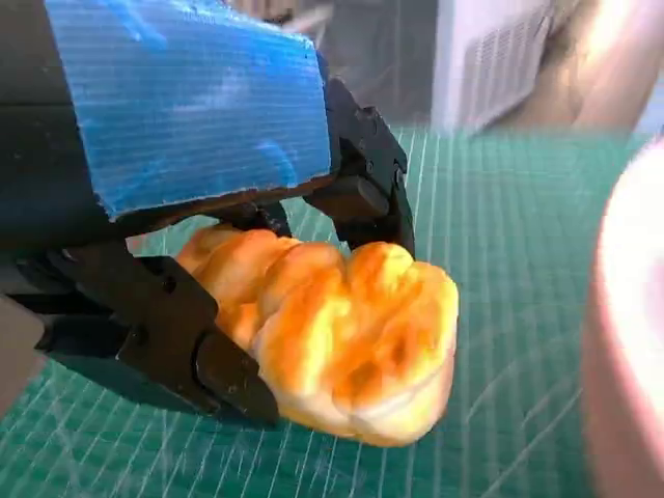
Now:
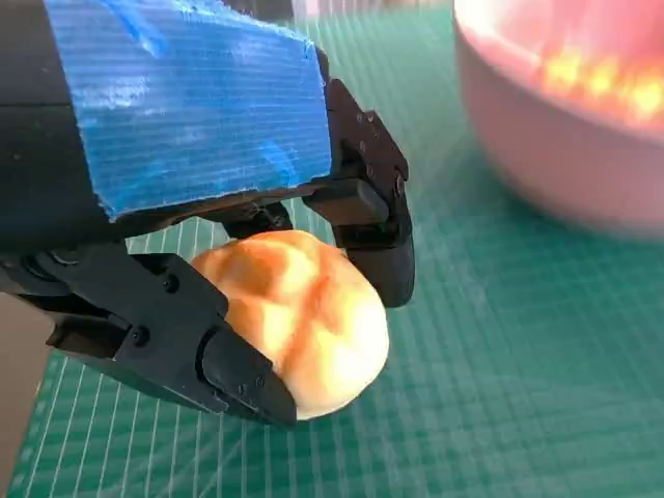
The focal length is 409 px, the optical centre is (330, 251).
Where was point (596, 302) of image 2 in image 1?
out of view
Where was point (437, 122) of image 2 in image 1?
[567, 336]
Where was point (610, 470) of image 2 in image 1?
out of view
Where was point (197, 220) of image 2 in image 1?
[157, 407]
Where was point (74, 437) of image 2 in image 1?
out of view
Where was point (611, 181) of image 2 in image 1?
out of view
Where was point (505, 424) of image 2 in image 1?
out of view
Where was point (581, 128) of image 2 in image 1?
out of view
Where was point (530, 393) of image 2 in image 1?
out of view
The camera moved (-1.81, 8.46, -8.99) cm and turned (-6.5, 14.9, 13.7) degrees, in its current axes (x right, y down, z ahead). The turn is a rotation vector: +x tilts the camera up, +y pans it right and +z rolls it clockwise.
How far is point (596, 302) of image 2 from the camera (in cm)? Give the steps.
In image 1: out of view, so can't triangulate
Depth ≈ 18.9 cm
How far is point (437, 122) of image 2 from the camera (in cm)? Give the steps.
In image 1: (567, 336)
Lens distortion: small
Corrected for the turn = (567, 336) rotated by (6.5, -14.9, -13.7) degrees = (447, 243)
Parallax in y = 243 - 122 = 121 px
Pixels from centre = 243 - 251 = -8 px
Depth = (focal length × move down - pixels from centre × move ahead) / parallax = (409 × 8.46 - (-8) × (-8.99)) / 121 = (3460.14 - 71.92) / 121 = 3388.22 / 121 = 28.0 cm
